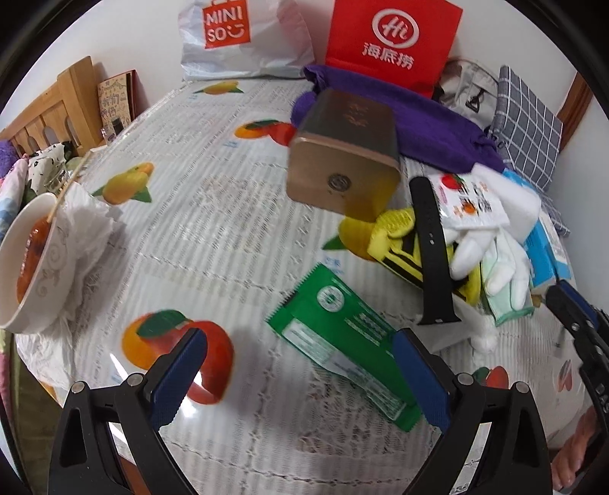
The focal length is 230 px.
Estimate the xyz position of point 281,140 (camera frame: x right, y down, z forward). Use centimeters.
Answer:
(-2.1, -13.5, 22.9)

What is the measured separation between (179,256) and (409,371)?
0.162 m

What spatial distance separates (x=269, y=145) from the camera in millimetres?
223

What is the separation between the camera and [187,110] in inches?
9.99

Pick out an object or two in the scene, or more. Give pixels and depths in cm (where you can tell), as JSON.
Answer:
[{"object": "dark tin box", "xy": [343, 160], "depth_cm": 14.5}, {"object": "white Miniso bag", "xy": [236, 38]}, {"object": "green packet", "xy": [343, 339], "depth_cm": 14.0}, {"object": "fruit-print tablecloth", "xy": [213, 213], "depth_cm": 17.6}]

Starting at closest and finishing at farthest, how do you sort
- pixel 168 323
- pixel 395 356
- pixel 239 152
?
pixel 395 356
pixel 168 323
pixel 239 152

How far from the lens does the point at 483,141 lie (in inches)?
11.23

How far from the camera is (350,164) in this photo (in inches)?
5.74

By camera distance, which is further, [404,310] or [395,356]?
[404,310]

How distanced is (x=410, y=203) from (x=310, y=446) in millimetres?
224

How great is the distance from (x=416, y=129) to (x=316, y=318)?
1.100ft

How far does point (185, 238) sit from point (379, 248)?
0.468ft

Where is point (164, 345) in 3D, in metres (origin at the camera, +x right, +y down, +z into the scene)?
(-0.088, 0.052, 0.127)

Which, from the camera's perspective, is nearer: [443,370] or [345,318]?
[443,370]

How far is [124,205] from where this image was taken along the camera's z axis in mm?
171

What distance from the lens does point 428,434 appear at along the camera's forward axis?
11.5 centimetres

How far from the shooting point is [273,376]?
12.8 centimetres

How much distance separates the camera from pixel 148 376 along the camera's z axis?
6.5 cm
